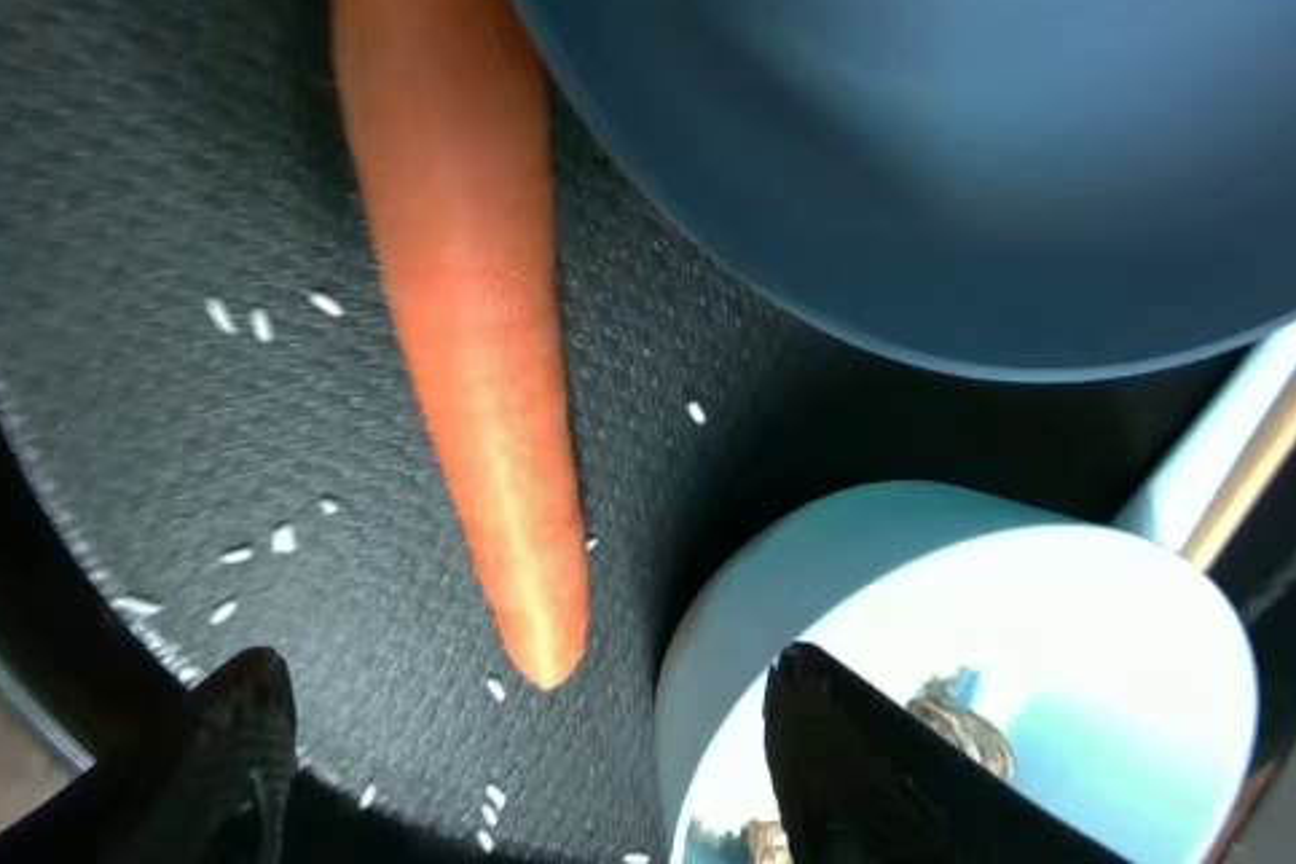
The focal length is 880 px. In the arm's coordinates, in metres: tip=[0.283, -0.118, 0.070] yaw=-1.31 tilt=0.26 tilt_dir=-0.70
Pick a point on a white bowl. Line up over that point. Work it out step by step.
White bowl: at (1144, 715)
Going straight down, the gripper lands at: (455, 477)
Offset right in the image ≈ 0.144 m
Offset up in the image ≈ -0.060 m
Image right, in the arm's axes = (cos(yaw), sin(yaw)) = (cos(-1.31), sin(-1.31)) = (0.258, -0.966)
Image up, in the arm's axes = (-sin(yaw), cos(yaw)) = (0.966, 0.258)
Move = offset right · image right + offset up · image up = 0.144 · (0.258, -0.966) + (-0.060) · (0.966, 0.258) = (-0.021, -0.155) m
Target = tip + move = (0.283, -0.118) + (-0.021, -0.155) = (0.262, -0.273) m
Length of the move = √((-0.021)² + (-0.155)²) = 0.156 m
Lined up before the move (within 0.02 m)? 0.156 ≥ 0.02, so no
